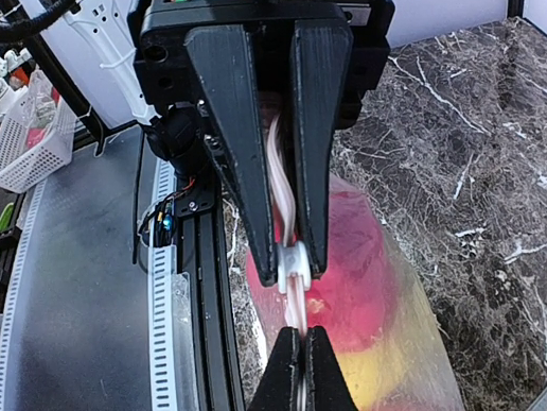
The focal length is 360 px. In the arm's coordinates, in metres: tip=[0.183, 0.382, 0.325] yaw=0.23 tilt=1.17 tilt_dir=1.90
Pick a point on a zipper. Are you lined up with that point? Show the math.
Zipper: at (296, 310)
Spot straight below the gripper: (367, 396)
Offset right in the image ≈ 0.000 m
Offset up in the image ≈ 0.007 m
Image right, in the arm's axes = (cos(yaw), sin(yaw)) = (cos(0.23), sin(0.23)) = (0.974, 0.228)
Image up, in the arm's axes = (-sin(yaw), cos(yaw)) = (-0.228, 0.974)
Move = offset right · image right + offset up · image up = 0.000 · (0.974, 0.228) + 0.007 · (-0.228, 0.974) = (-0.002, 0.007) m
New position = tip + move = (0.183, 0.382) + (-0.002, 0.007) = (0.181, 0.389) m
Distance to move = √((-0.002)² + 0.007²) = 0.007 m
Lined up (within 0.02 m)? 0.007 < 0.02, so yes
